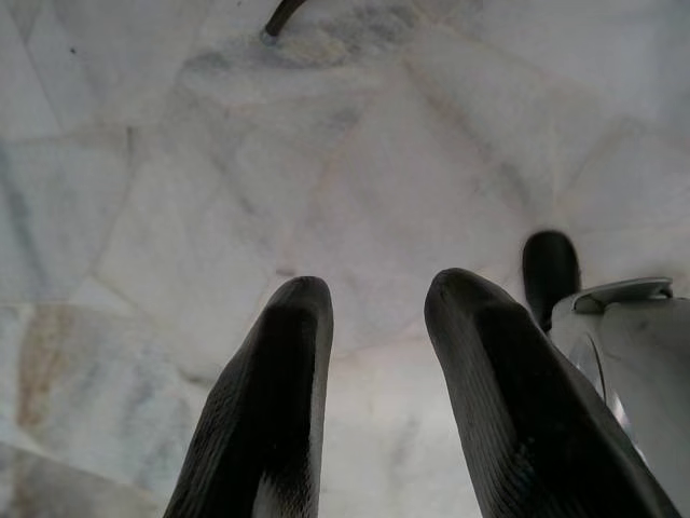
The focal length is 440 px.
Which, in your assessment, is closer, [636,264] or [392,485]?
[636,264]

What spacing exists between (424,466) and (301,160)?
51.1 centimetres

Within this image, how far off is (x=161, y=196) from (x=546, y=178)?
2.041ft

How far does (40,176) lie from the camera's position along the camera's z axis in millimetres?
864

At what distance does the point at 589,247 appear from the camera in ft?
1.961

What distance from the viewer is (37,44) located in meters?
0.859

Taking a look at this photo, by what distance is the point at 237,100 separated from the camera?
71.0 cm

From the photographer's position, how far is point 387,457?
689mm

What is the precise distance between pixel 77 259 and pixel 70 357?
193 mm

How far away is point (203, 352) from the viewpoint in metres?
0.758

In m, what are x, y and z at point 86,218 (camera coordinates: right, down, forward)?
(-0.496, -0.074, 0.833)

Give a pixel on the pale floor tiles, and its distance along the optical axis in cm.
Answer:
(356,141), 66.4 cm

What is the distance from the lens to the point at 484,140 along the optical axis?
2.039ft

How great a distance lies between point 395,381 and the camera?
675mm

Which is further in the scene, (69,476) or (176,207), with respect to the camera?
(69,476)

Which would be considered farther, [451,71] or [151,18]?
[151,18]

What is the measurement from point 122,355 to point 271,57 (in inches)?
23.32

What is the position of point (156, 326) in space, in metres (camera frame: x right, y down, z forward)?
(-0.342, 0.123, 0.786)
